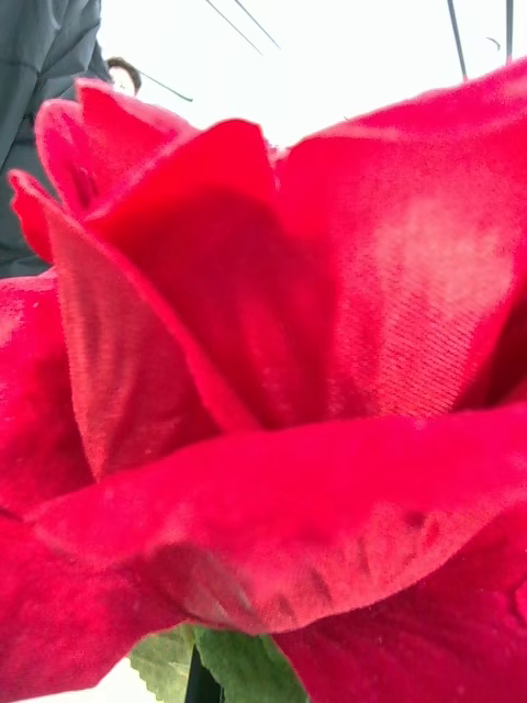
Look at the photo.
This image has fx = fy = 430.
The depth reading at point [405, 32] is 12.3 feet.
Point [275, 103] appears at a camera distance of 17.5 feet.
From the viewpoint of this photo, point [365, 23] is 12.8 feet away.
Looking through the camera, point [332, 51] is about 14.6 feet away.
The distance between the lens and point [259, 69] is 17.4 feet.
